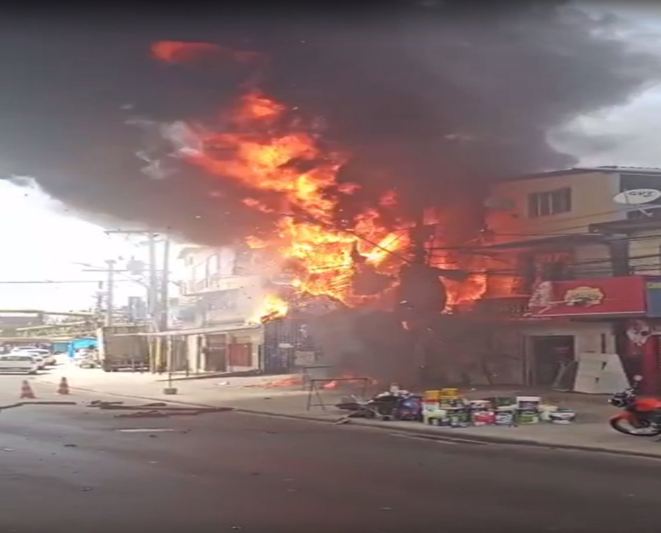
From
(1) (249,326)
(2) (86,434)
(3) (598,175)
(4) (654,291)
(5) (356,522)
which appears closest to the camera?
(5) (356,522)

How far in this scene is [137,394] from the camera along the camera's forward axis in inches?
1164

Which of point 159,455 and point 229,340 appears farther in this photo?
point 229,340

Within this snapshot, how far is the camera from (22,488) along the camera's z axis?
32.6 ft

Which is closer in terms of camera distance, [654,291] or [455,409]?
[455,409]

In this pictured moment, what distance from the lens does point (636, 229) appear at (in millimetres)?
25109

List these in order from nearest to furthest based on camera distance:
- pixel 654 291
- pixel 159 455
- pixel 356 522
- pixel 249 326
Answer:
1. pixel 356 522
2. pixel 159 455
3. pixel 654 291
4. pixel 249 326

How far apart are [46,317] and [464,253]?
57.6 meters

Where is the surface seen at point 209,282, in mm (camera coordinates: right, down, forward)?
(-5551, 729, 43844)

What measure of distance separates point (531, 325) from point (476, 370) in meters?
2.28

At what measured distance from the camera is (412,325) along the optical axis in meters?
28.8

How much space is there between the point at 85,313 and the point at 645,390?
189ft

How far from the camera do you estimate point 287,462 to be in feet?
40.3

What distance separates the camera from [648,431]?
15.3 m

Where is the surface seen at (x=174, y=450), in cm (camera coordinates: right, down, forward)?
(-222, 262, 1366)

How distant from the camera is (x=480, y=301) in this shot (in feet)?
96.0

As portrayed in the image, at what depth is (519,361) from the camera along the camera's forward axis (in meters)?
28.7

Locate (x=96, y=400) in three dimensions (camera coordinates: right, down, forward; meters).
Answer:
(-6.45, 3.70, 26.47)

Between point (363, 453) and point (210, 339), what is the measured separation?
33.1m

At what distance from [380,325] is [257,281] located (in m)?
9.25

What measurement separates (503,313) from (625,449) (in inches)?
576

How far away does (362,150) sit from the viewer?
26578 millimetres

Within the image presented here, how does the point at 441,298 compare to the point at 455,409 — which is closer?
the point at 455,409
